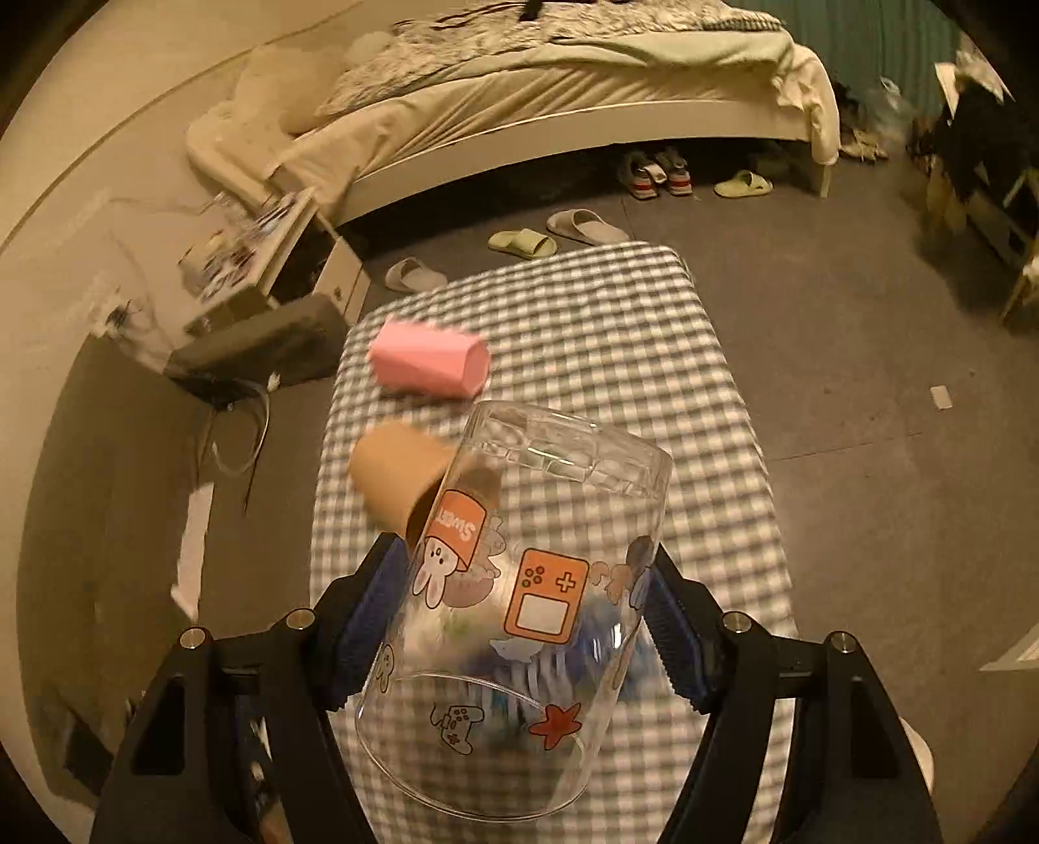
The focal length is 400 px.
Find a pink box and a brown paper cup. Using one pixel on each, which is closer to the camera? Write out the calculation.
Pink box: pixel (409, 356), depth ≈ 33.0 cm
Brown paper cup: pixel (398, 464), depth ≈ 25.6 cm
Depths: 25.6 < 33.0
Answer: brown paper cup
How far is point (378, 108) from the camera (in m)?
0.878
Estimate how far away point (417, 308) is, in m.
0.438
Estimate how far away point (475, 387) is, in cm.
34.0
